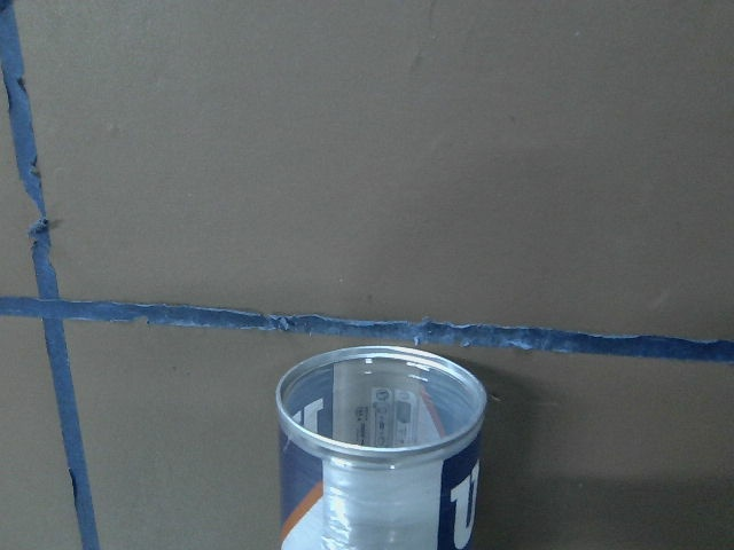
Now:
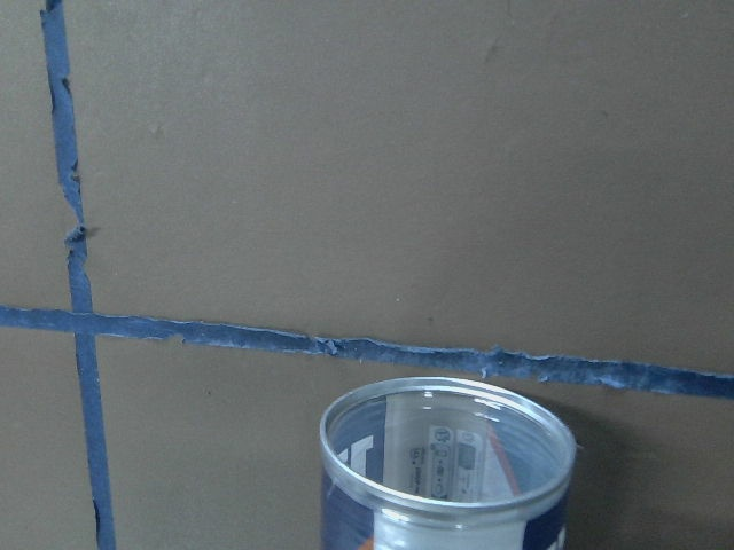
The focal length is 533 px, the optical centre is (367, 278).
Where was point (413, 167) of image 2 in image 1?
[351, 164]
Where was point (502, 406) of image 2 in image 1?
[430, 368]
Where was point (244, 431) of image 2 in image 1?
[208, 399]
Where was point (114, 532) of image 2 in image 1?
[90, 496]
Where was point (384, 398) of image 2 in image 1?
[331, 366]
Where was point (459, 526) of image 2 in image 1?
[392, 466]
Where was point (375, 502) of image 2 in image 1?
[324, 452]
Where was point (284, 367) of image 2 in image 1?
[242, 341]
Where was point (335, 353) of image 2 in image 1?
[287, 328]
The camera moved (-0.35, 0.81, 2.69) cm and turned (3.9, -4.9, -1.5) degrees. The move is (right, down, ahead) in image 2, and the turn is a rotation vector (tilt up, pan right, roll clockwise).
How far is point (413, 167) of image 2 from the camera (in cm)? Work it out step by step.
In image 1: (351, 164)
Lens distortion: small
With the camera's turn undone = (351, 164) rotated by (-3.9, 4.9, 1.5) degrees = (399, 202)
Disparity in y = 202 - 167 = 35 px
Pixels from centre = 202 - 278 = -76 px
Depth = (focal length × move down - pixels from centre × move ahead) / disparity = (533 × 0.81 - (-76) × 2.69) / 35 = (431.73 - (-204.44)) / 35 = 636.17 / 35 = 18.2 cm
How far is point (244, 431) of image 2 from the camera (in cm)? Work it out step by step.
In image 1: (208, 399)
Lens distortion: small
With the camera's turn undone = (208, 399) rotated by (-3.9, 4.9, 1.5) degrees = (251, 431)
Disparity in x = 251 - 244 = 7 px, too small to triangulate
Depth by eye ≈ 22.3 cm
